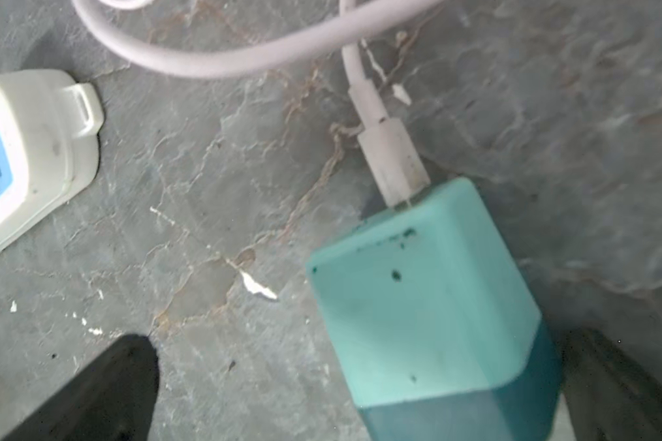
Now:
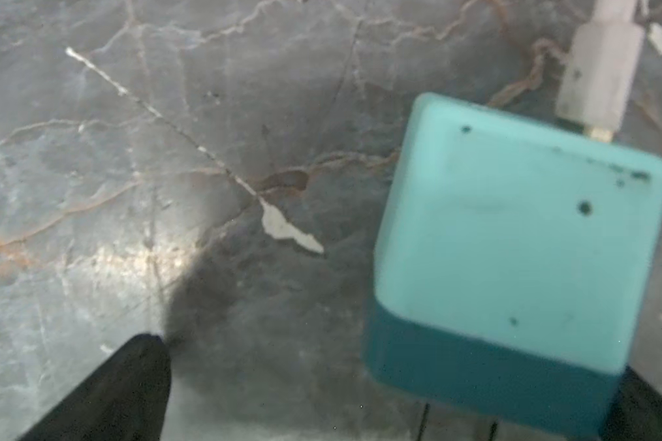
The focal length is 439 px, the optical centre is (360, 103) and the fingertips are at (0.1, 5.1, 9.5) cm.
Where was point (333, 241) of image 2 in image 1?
[279, 290]
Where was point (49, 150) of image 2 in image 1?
[159, 261]
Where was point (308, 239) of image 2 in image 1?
[267, 291]
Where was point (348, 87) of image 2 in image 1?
[253, 190]
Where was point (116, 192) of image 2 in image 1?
[186, 279]
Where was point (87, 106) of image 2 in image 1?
[164, 235]
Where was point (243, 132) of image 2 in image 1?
[220, 231]
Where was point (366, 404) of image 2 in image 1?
[336, 405]
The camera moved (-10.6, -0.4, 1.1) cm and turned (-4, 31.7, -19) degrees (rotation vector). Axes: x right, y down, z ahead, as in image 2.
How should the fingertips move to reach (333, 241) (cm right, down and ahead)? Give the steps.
Match in image 1: (279, 290)
Lens distortion: small
Without the rotation = (279, 290) rotated by (4, -31.7, 19) degrees = (-108, 218)
Shift in x = -108 − 333 = -441 px
Pixels from centre = -108 − 360 = -468 px
Depth = (focal length × move right − pixels from centre × move ahead) ÷ shift = (439 × (-10.6) − (-468) × 1.1) ÷ (-441) = (-4653.4 − (-514.8)) ÷ (-441) = -4138.6 ÷ (-441) = 9.4 cm
Right of the camera ≈ -0.6 cm
Down from the camera ≈ 2.8 cm
Offset = (right, down, depth) − fingertips = (-0.6, 2.8, 9.4) − (0.1, 5.1, 9.5) = (-0.7, -2.3, -0.1) cm
Is that point where the fingertips would close? no
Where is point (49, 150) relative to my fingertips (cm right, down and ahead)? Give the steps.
Match in image 1: (159, 261)
Lens distortion: small
Without the rotation = (159, 261) rotated by (4, -31.7, 19) degrees = (-362, 142)
Shift in x = -362 − 49 = -411 px
Pixels from centre = -362 − 360 = -722 px
Depth = (focal length × move right − pixels from centre × move ahead) ÷ shift = (439 × (-10.6) − (-722) × 1.1) ÷ (-411) = (-4653.4 − (-794.2)) ÷ (-411) = -3859.2 ÷ (-411) = 9.4 cm
Right of the camera = (x − centre x) × depth ÷ focal length = (49 − 360) × 9.4 ÷ 439 = -6.7 cm
Down from the camera = (y − centre y) × depth ÷ focal length = (150 − 103) × 9.4 ÷ 439 = 1.0 cm
Offset = (right, down, depth) − fingertips = (-6.7, 1.0, 9.4) − (0.1, 5.1, 9.5) = (-6.8, -4.1, -0.1) cm
Is that point where the fingertips would close? no
